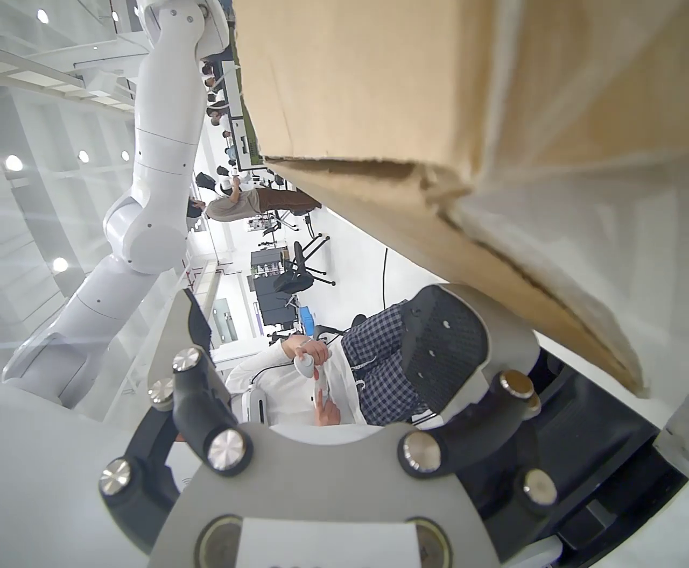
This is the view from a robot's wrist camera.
What's the depth of point column 261, row 393 in this frame? [centimeters]
Roughly 87.7 cm.
Is the distance from the camera to point column 446, row 405 greater than the distance to point column 546, row 403? (yes/no)
no
Where along the depth axis is point column 51, row 442, counting from the camera? [centimeters]
25.1 cm, roughly.
Give me the direct distance from point column 191, row 322 to point column 51, row 442. [centimeters]
Estimated: 33.2 cm.
From point column 514, row 460, how far is point column 261, row 393? [centimeters]
It's about 93.0 cm.
farther from camera: point column 191, row 322 or point column 514, row 460?
That's point column 191, row 322.
